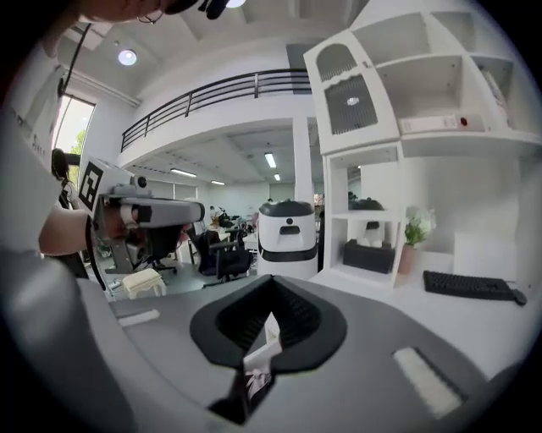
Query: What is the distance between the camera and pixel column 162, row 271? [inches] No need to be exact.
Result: 63 inches
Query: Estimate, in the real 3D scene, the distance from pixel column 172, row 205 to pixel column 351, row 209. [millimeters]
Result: 1228 millimeters
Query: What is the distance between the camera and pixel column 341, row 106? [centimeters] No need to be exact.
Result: 38 centimeters
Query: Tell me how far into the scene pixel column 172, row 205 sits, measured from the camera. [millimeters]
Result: 124 millimeters
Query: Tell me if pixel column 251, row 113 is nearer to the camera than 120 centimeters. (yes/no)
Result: No
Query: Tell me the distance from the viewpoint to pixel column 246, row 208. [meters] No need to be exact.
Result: 4.99 meters
